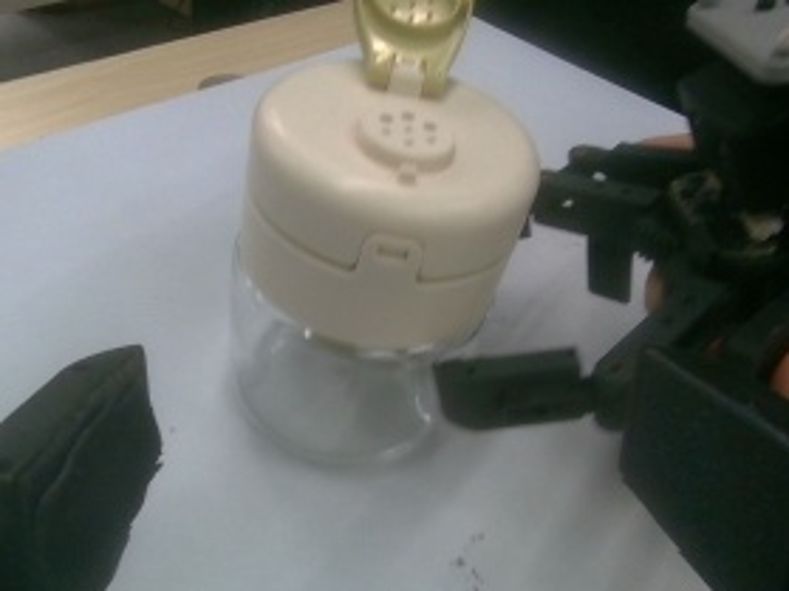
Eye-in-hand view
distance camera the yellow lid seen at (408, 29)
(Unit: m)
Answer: 0.159
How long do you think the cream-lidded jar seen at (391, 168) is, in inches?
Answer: 5.1
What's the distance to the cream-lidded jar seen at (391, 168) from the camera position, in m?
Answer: 0.144
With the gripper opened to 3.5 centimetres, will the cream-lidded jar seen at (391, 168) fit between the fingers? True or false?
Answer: false
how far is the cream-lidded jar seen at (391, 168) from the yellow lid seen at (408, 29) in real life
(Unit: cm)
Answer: 4.3
